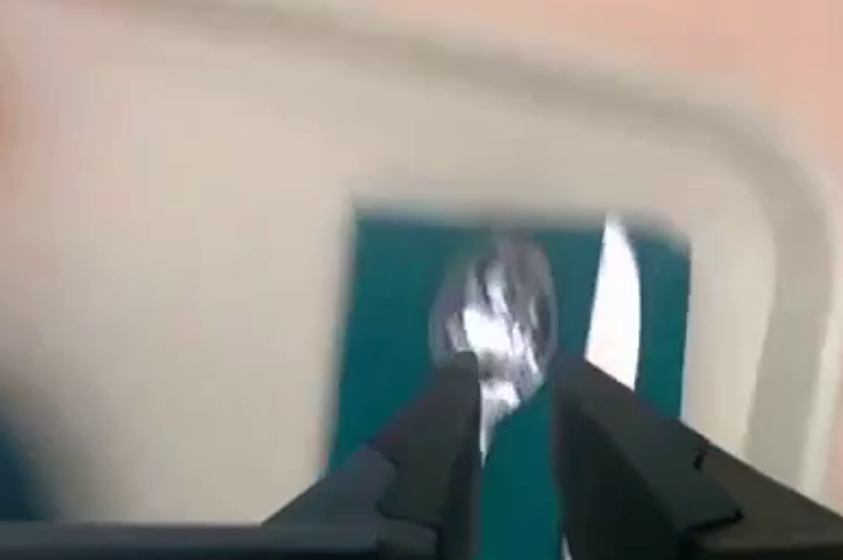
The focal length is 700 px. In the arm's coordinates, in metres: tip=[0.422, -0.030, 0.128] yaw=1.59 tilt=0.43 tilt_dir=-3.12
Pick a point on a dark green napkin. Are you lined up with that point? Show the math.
Dark green napkin: at (411, 246)
Where the gripper would land: (472, 362)
Gap right in the image ≈ -0.021 m
Gap up in the image ≈ 0.040 m
Image right, in the arm's axes = (cos(yaw), sin(yaw)) = (cos(1.59), sin(1.59)) = (-0.019, 1.000)
Image up, in the arm's axes = (-sin(yaw), cos(yaw)) = (-1.000, -0.019)
Move = gap right * image right + gap up * image up = -0.021 * (-0.019, 1.000) + 0.040 * (-1.000, -0.019) = (-0.040, -0.022) m
Goal = tip + move = (0.422, -0.030) + (-0.040, -0.022) = (0.382, -0.052) m
Distance to move = sqrt((-0.040)^2 + (-0.022)^2) = 0.046 m
Lined up (within 0.02 m)? 0.046 >= 0.02, so no
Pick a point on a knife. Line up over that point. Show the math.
Knife: at (613, 326)
Where the gripper would land: (472, 362)
Gap right in the image ≈ 0.049 m
Gap up in the image ≈ 0.013 m
Image right, in the arm's axes = (cos(yaw), sin(yaw)) = (cos(1.59), sin(1.59)) = (-0.019, 1.000)
Image up, in the arm's axes = (-sin(yaw), cos(yaw)) = (-1.000, -0.019)
Move = gap right * image right + gap up * image up = 0.049 * (-0.019, 1.000) + 0.013 * (-1.000, -0.019) = (-0.014, 0.049) m
Goal = tip + move = (0.422, -0.030) + (-0.014, 0.049) = (0.408, 0.019) m
Distance to move = sqrt((-0.014)^2 + 0.049^2) = 0.051 m
Lined up to begin with (within 0.02 m)? 0.051 >= 0.02, so no
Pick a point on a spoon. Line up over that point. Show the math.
Spoon: at (494, 304)
Where the gripper would land: (472, 362)
Gap right in the image ≈ 0.007 m
Gap up in the image ≈ 0.020 m
Image right, in the arm's axes = (cos(yaw), sin(yaw)) = (cos(1.59), sin(1.59)) = (-0.019, 1.000)
Image up, in the arm's axes = (-sin(yaw), cos(yaw)) = (-1.000, -0.019)
Move = gap right * image right + gap up * image up = 0.007 * (-0.019, 1.000) + 0.020 * (-1.000, -0.019) = (-0.020, 0.007) m
Goal = tip + move = (0.422, -0.030) + (-0.020, 0.007) = (0.402, -0.023) m
Distance to move = sqrt((-0.020)^2 + 0.007^2) = 0.021 m
Lined up to begin with (within 0.02 m)? 0.021 >= 0.02, so no
